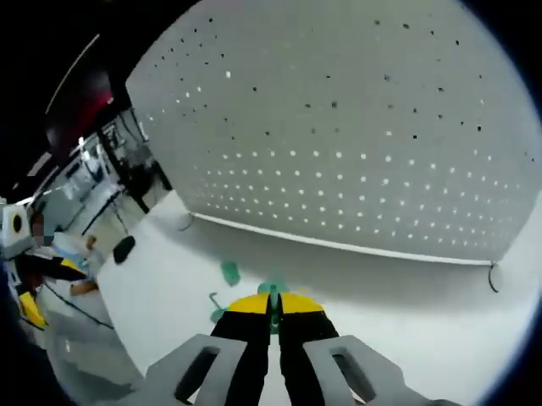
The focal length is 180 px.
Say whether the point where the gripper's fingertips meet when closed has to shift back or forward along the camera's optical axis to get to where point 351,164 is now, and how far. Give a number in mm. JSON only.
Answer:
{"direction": "forward", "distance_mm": 41}

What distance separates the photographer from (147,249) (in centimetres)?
37.3

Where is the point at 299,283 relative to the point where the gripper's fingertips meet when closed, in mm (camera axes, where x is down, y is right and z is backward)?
(50, 24, -110)

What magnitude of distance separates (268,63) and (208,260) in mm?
317

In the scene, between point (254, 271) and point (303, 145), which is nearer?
point (303, 145)

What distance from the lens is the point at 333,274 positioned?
9.24 inches

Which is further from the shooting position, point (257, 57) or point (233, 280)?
point (233, 280)

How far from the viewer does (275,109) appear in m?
0.163

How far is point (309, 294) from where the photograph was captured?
22.1 cm

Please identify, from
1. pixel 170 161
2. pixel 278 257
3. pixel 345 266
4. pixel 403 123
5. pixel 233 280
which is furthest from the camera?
pixel 170 161

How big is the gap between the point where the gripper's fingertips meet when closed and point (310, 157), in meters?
0.129

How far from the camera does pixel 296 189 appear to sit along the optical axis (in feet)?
0.742

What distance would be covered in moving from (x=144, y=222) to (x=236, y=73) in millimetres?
553

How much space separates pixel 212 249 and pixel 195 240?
61 millimetres

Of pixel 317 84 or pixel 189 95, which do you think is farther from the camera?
pixel 189 95

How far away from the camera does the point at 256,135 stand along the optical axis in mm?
195

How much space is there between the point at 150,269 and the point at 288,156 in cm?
37.6

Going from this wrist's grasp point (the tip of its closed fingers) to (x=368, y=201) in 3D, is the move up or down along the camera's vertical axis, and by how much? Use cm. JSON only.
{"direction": "up", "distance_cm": 6.4}

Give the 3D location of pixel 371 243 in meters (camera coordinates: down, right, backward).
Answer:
(0.049, 0.141, -0.230)

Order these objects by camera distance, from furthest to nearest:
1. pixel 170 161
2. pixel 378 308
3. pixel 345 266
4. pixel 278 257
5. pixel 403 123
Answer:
1. pixel 170 161
2. pixel 278 257
3. pixel 345 266
4. pixel 378 308
5. pixel 403 123

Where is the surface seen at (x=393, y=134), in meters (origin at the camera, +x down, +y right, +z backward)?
(-0.068, 0.108, -0.126)

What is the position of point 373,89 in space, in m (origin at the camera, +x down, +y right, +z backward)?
(-0.101, 0.083, -0.108)

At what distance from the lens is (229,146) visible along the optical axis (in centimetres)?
22.3

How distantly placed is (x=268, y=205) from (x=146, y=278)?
1.043ft

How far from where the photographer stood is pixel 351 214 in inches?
8.41

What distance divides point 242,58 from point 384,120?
0.149 metres

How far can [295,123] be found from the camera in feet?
0.540
